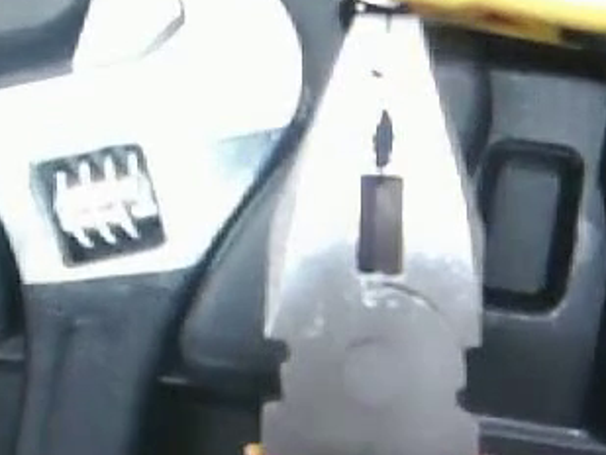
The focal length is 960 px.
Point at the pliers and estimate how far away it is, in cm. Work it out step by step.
Location: (373, 303)
Endpoints: (267, 265), (479, 272)
Apparent size = sqrt((479 - 267)^2 + (272 - 265)^2) = 212 px
Real size: about 2.5 cm
Depth = focal length * real size / apparent size = 960 * 2.5 / 212 = 11.3 cm
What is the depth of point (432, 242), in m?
0.11
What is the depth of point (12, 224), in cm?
14.3
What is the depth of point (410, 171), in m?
0.11
